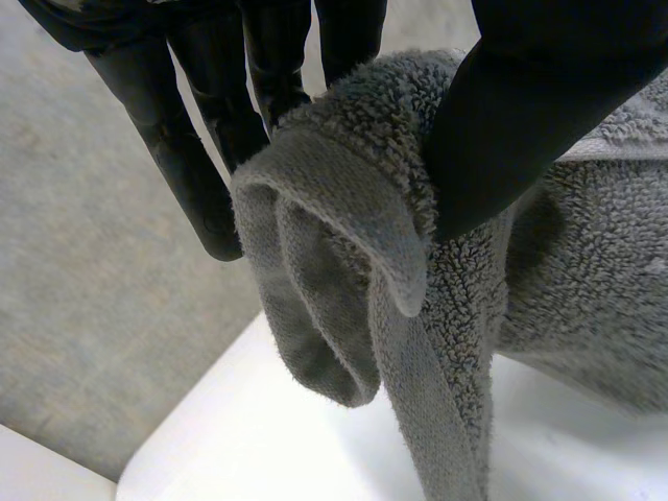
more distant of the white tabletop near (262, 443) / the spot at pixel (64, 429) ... the spot at pixel (64, 429)
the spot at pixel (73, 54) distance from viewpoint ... 21.5 inches
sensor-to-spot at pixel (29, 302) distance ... 22.2 inches
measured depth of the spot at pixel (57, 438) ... 23.7 inches
